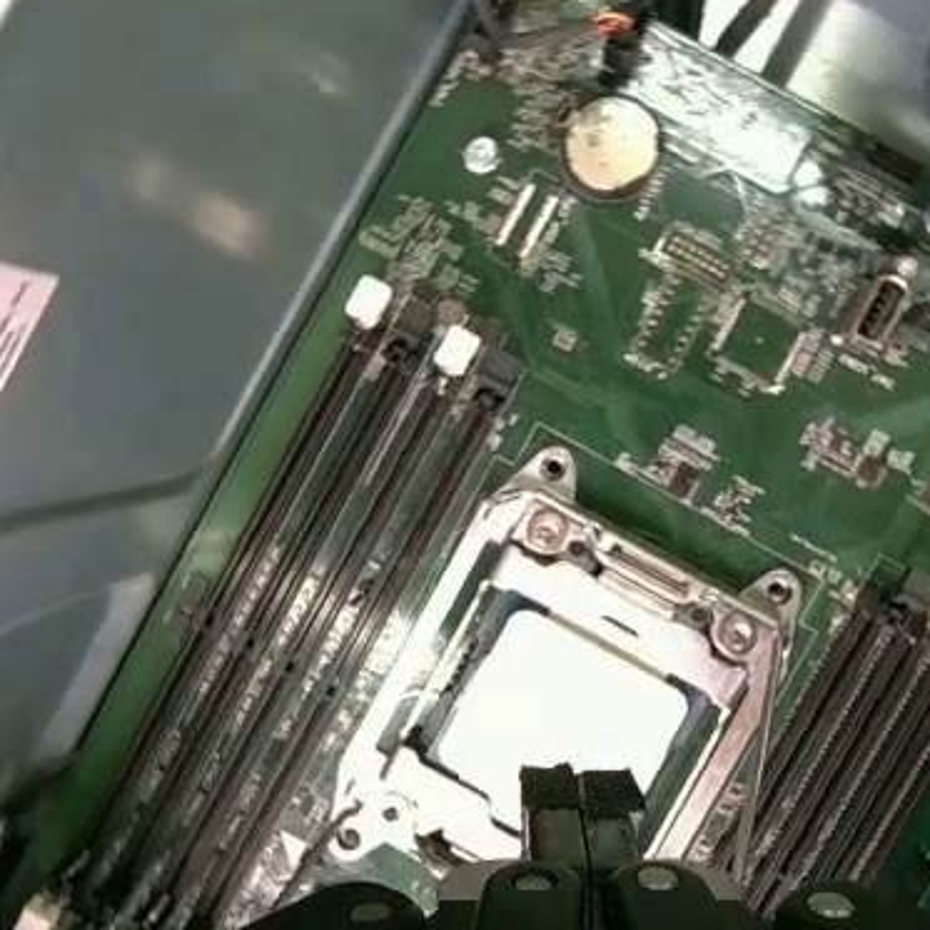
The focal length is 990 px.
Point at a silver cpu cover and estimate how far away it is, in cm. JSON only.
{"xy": [564, 647], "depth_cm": 20.8}
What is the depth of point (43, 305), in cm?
11.6
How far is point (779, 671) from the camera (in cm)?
20.9
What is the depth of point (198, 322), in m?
0.164
